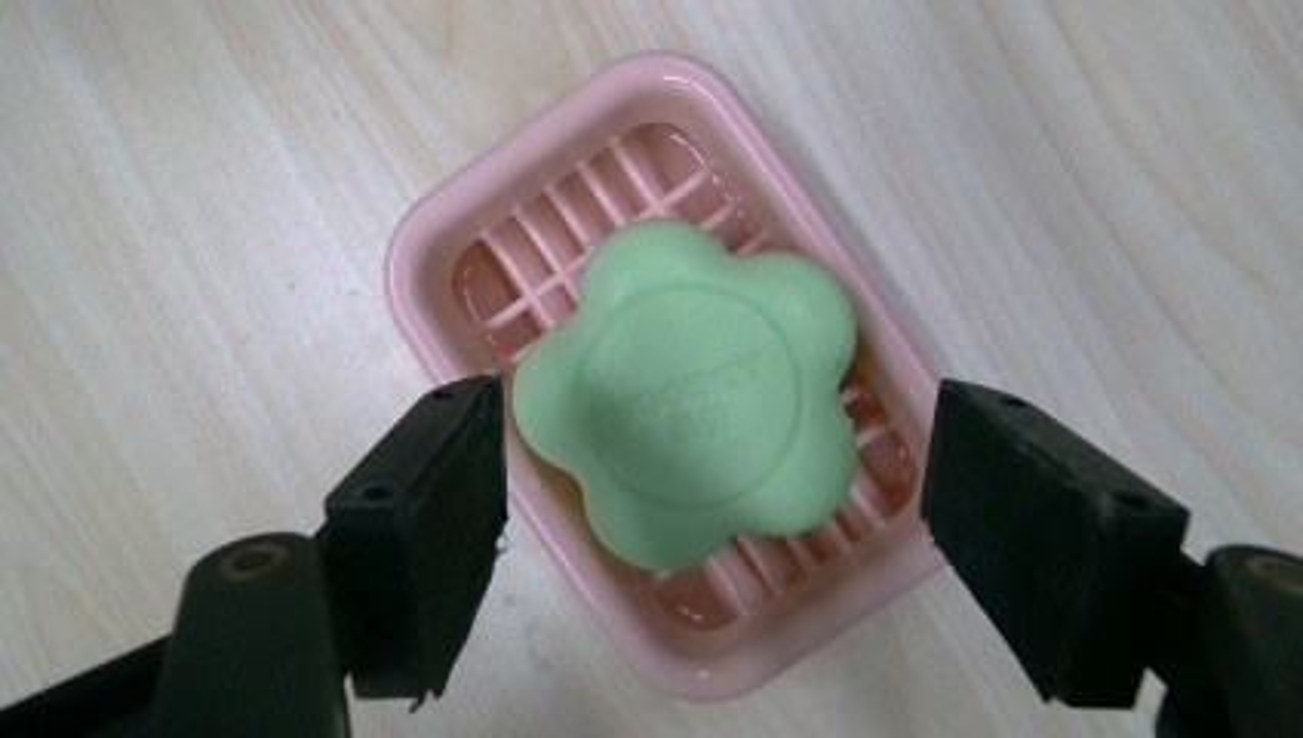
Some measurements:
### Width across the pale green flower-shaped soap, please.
57 mm.

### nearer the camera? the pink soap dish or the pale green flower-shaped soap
The pale green flower-shaped soap.

